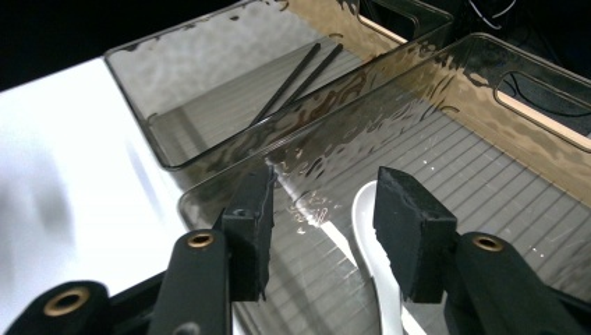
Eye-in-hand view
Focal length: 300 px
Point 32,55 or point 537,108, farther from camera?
point 32,55
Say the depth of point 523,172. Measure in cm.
24.6 cm
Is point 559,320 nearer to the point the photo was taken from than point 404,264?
yes
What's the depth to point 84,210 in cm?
25.5 cm
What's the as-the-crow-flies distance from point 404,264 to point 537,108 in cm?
23.4 cm
